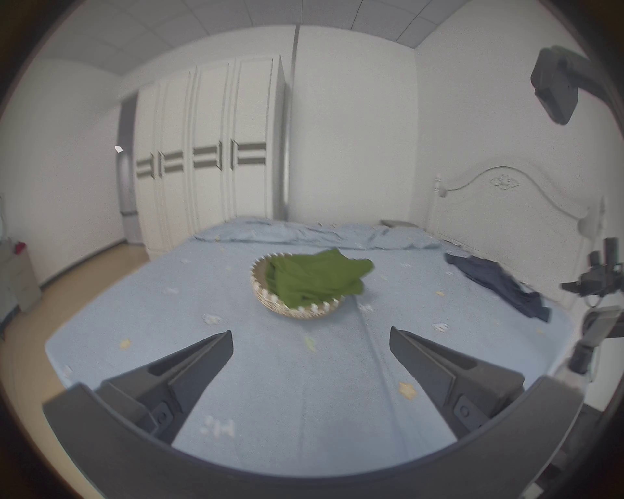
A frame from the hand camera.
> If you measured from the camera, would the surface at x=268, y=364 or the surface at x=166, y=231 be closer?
The closer one is the surface at x=268, y=364.
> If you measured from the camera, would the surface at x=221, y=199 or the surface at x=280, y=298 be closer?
Closer: the surface at x=280, y=298
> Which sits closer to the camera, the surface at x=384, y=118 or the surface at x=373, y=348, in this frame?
The surface at x=373, y=348 is closest.
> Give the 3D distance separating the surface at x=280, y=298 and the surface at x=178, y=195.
Roughly 5.5 feet in a straight line.
